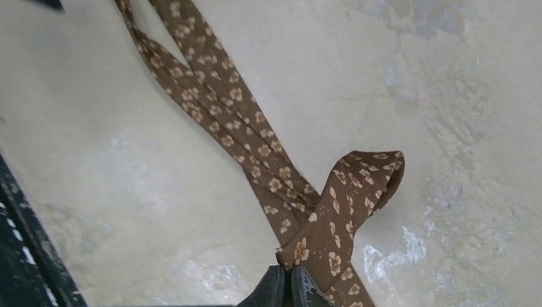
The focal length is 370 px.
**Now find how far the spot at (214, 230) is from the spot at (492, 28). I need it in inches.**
Between the spot at (492, 28) and the spot at (214, 230), the distance is 12.7 in.

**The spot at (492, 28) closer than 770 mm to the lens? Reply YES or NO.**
YES

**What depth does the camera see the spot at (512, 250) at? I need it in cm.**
The z-distance from the camera to the spot at (512, 250) is 31.1 cm.

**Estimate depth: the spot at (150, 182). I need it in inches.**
From where the picture was taken, the spot at (150, 182) is about 14.2 in away.

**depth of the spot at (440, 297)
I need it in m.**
The range from the camera to the spot at (440, 297) is 0.313 m.

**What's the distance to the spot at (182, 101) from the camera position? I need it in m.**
The z-distance from the camera to the spot at (182, 101) is 0.349 m.

